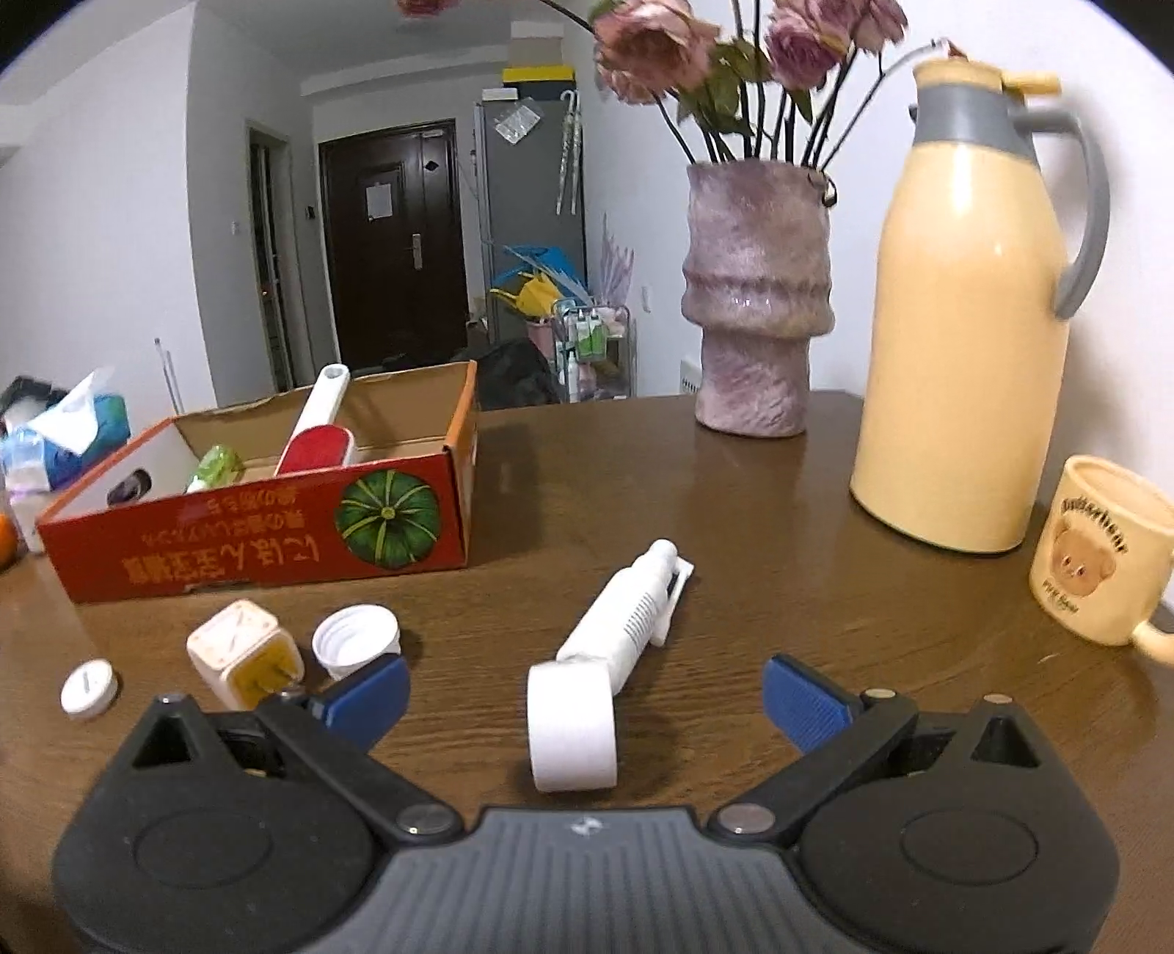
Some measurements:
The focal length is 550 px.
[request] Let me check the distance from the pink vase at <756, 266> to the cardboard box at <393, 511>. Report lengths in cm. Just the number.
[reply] 31.8
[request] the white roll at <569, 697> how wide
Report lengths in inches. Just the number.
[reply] 1.0
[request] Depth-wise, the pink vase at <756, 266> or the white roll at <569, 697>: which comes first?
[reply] white roll
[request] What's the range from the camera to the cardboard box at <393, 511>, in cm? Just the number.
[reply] 27.2
